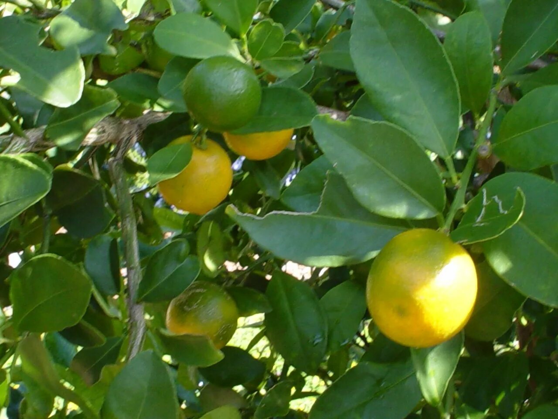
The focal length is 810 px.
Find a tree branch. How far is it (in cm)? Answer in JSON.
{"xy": [128, 242], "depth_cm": 35.2}
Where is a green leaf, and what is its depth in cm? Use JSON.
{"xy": [322, 229], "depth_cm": 31.5}
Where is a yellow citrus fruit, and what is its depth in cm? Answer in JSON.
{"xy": [422, 287], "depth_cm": 29.8}
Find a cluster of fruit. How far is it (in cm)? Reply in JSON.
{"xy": [223, 115], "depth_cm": 34.1}
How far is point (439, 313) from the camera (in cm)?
29.9
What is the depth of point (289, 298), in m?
0.40
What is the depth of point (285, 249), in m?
0.31
